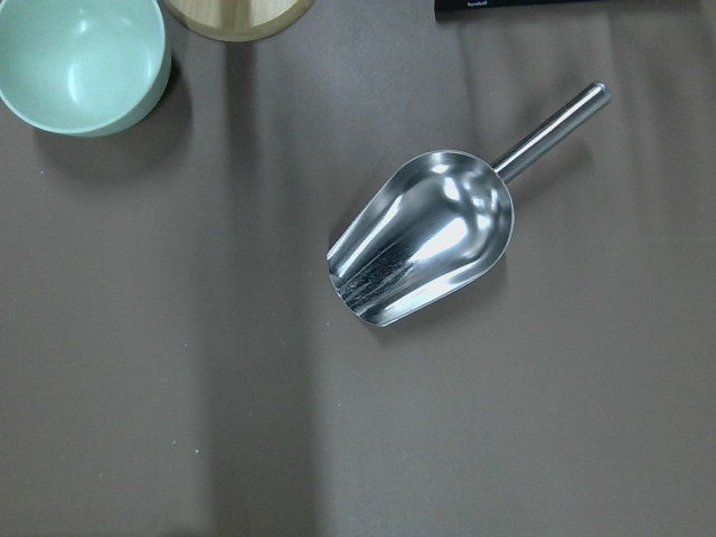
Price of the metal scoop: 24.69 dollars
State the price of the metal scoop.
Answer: 24.69 dollars
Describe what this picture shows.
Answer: A shiny metal scoop lies on a plain grey-brown surface, with a pale green bowl, a round wooden object and a black object partly visible along the top edge.
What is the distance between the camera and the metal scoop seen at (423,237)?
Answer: around 38.9 cm
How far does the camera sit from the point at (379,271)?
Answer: around 39.5 cm
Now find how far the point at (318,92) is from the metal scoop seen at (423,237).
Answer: around 15.1 cm
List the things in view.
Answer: A metal scoop, a pale green bowl, part of a round wooden object and part of a black object are on a grey-brown surface.
